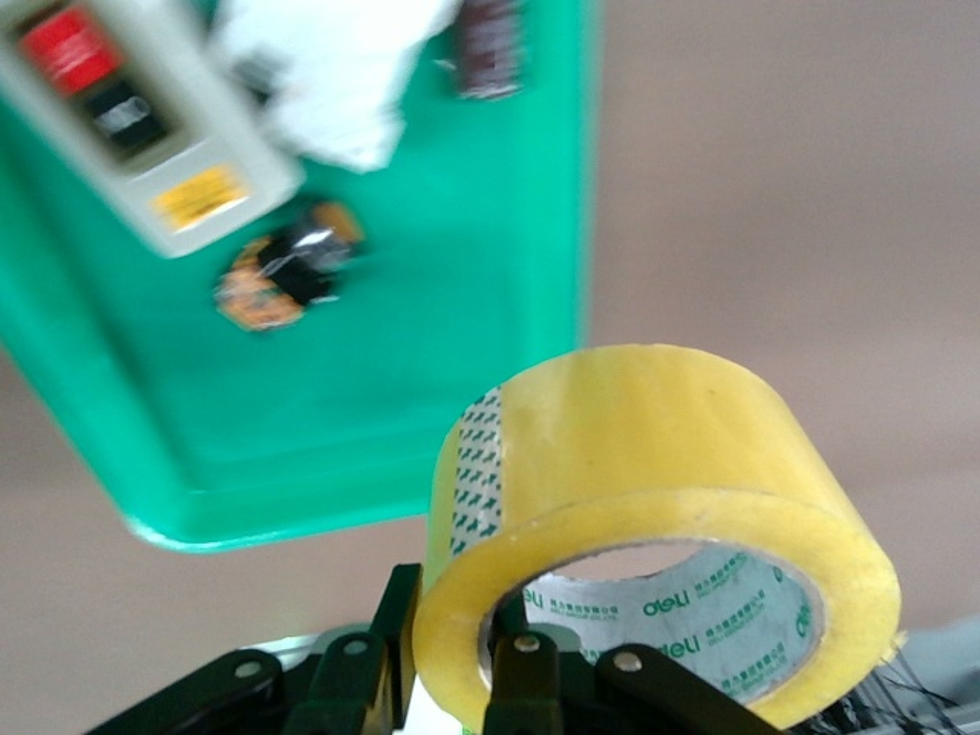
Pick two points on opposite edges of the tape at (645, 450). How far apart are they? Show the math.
Physical span ≈ 8.9 cm
Edges: (430, 539), (870, 535)
Span in the image = √((870 − 430)² + (539 − 535)²) = 440 px
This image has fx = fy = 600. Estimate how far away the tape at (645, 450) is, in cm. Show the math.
Depth = focal length × physical span ÷ span in the image = 600 × 8.9 ÷ 440 = 12.1 cm
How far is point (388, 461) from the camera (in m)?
0.38
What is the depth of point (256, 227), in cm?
27.0
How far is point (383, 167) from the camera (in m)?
0.27
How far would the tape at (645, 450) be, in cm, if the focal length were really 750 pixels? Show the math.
Depth = focal length × physical span ÷ span in the image = 750 × 8.9 ÷ 440 = 15.2 cm
